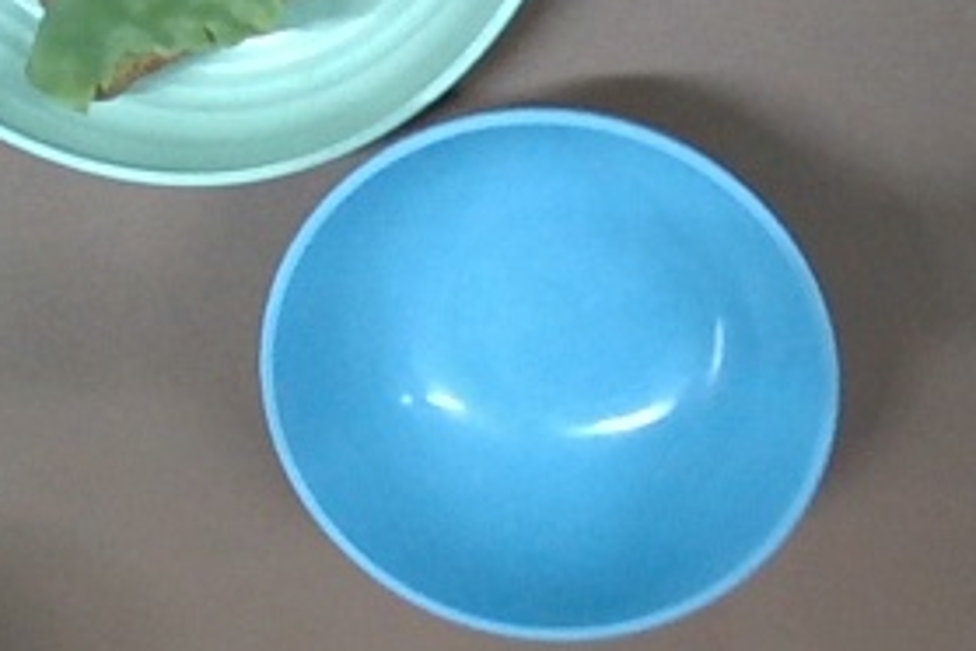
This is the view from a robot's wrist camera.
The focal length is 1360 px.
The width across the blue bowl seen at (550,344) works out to 13.6 centimeters.
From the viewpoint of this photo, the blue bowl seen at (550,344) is 35.7 centimeters away.
